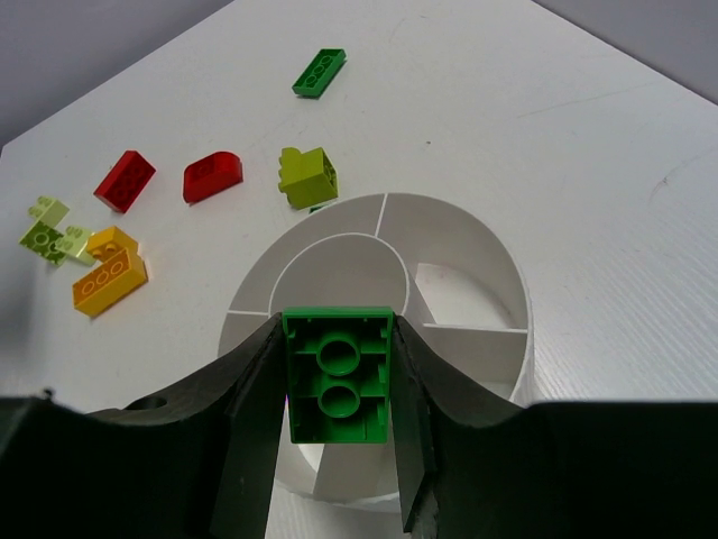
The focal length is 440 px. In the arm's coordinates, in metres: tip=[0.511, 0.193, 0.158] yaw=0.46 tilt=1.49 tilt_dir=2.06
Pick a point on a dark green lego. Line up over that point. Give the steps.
Dark green lego: at (338, 345)
Spot straight below the gripper: (340, 324)
Gap right in the picture ~ 0.001 m
Gap up in the picture ~ -0.011 m
Picture right, in the arm's axes = (cos(yaw), sin(yaw)) = (cos(0.46), sin(0.46)) = (0.896, 0.444)
Picture up, in the arm's axes = (-sin(yaw), cos(yaw)) = (-0.444, 0.896)
Move = gap right * picture right + gap up * picture up = 0.001 * (0.896, 0.444) + (-0.011) * (-0.444, 0.896) = (0.006, -0.009) m
New position = tip + move = (0.511, 0.193) + (0.006, -0.009) = (0.517, 0.184) m
Length of the move = sqrt(0.006**2 + (-0.009)**2) = 0.011 m
Lined up before the move (within 0.02 m)? 0.011 < 0.02, so yes
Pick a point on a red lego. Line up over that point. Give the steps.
Red lego: at (215, 173)
Spot straight below the gripper: (340, 324)
Gap right in the picture ~ -0.178 m
Gap up in the picture ~ 0.249 m
Picture right, in the arm's axes = (cos(yaw), sin(yaw)) = (cos(0.46), sin(0.46)) = (0.896, 0.444)
Picture up, in the arm's axes = (-sin(yaw), cos(yaw)) = (-0.444, 0.896)
Move = gap right * picture right + gap up * picture up = -0.178 * (0.896, 0.444) + 0.249 * (-0.444, 0.896) = (-0.270, 0.144) m
New position = tip + move = (0.511, 0.193) + (-0.270, 0.144) = (0.241, 0.337) m
Length of the move = sqrt((-0.270)**2 + 0.144**2) = 0.306 m
Lined up before the move (within 0.02 m)? 0.306 >= 0.02, so no
